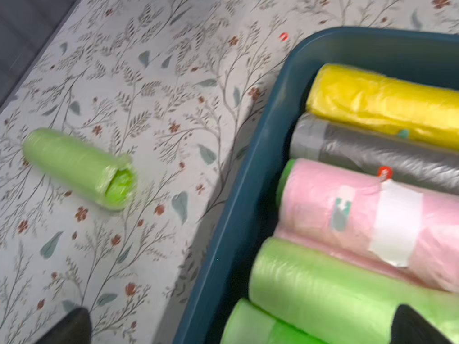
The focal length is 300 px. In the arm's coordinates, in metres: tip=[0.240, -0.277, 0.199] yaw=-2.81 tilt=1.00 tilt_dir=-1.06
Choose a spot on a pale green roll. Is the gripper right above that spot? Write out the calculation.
Pale green roll: at (330, 297)
Where the gripper would land: (286, 324)
Gap right in the image ≈ 0.028 m
Gap up in the image ≈ 0.013 m
Image right, in the arm's axes = (cos(yaw), sin(yaw)) = (cos(-2.81), sin(-2.81)) = (-0.946, -0.326)
Image up, in the arm's axes = (-sin(yaw), cos(yaw)) = (0.326, -0.946)
Move = gap right × image right + gap up × image up = 0.028 × (-0.946, -0.326) + 0.013 × (0.326, -0.946) = (-0.022, -0.021) m
Goal = tip + move = (0.240, -0.277) + (-0.022, -0.021) = (0.218, -0.298) m
Distance to move = √((-0.022)² + (-0.021)²) = 0.030 m
Lined up (within 0.02 m)? 0.030 ≥ 0.02, so no
